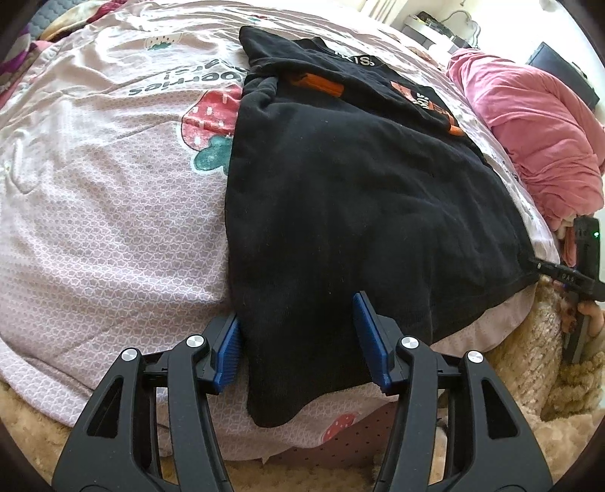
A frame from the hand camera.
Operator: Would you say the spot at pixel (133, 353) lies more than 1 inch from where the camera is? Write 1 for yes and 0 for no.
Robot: 1
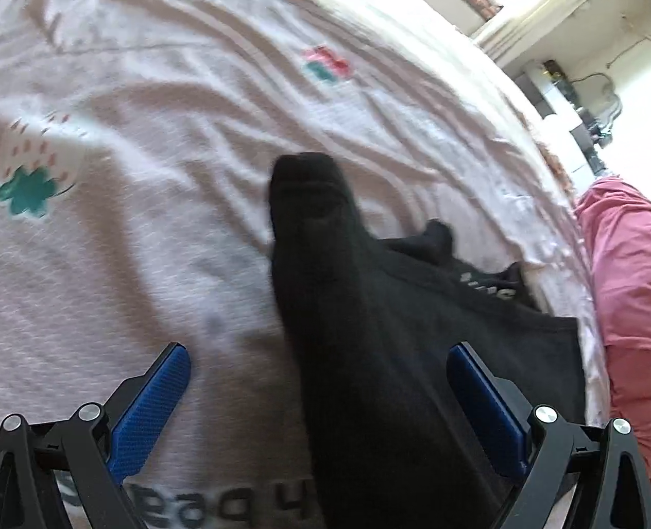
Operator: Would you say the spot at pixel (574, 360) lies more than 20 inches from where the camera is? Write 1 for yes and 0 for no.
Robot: 0
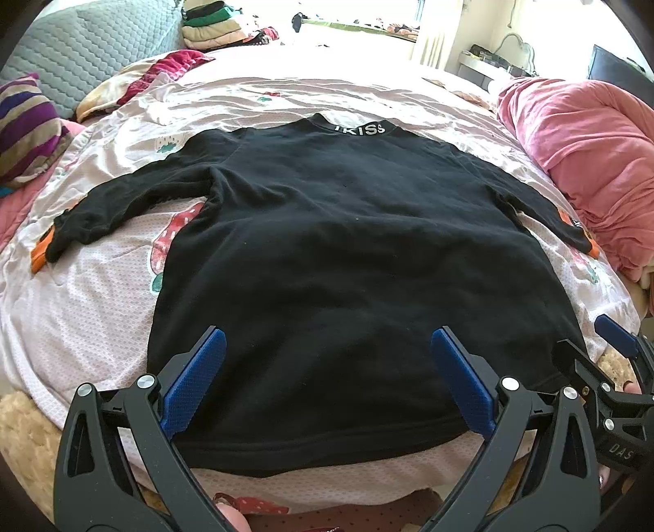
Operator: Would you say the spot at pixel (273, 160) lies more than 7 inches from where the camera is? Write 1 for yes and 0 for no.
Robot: 1
